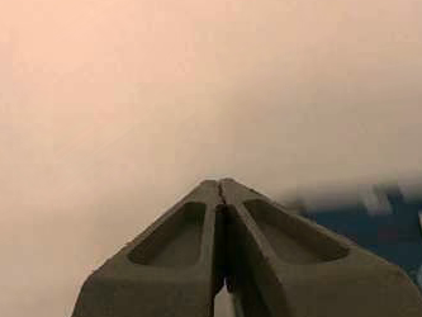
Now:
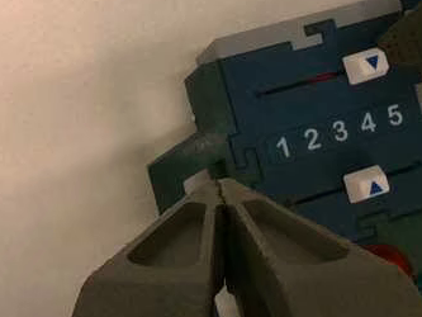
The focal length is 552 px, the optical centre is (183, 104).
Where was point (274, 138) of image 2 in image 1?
hidden
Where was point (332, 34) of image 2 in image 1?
[397, 198]
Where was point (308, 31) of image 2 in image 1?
[378, 194]
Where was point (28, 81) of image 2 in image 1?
[126, 204]
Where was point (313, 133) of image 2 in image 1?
hidden
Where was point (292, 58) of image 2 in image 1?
[363, 213]
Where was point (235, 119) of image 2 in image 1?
hidden
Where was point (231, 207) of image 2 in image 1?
on the gripper
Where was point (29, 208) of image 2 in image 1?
out of view
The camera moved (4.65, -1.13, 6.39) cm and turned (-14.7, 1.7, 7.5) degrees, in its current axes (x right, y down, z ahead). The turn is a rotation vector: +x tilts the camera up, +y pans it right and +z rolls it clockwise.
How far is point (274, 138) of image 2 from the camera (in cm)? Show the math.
Same point in image 1: hidden, so can't triangulate
Depth ~ 27.0 cm
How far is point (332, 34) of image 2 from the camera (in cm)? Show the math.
Same point in image 1: (397, 198)
Lens distortion: small
Without the rotation = (397, 198) rotated by (14.7, -1.7, -7.5) degrees = (379, 28)
Parallax in x = 379 - 332 = 47 px
Pixels from centre = 379 - 183 = 196 px
Depth = (focal length * move right - pixels from centre * move ahead) / parallax = (552 * 4.65 - 196 * 6.39) / 47 = (2566.8 - 1252.44) / 47 = 1314.36 / 47 = 28.0 cm
